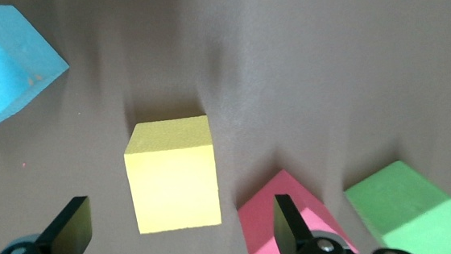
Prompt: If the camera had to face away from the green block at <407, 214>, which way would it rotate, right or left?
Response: left

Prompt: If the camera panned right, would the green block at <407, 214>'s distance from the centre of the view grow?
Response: no

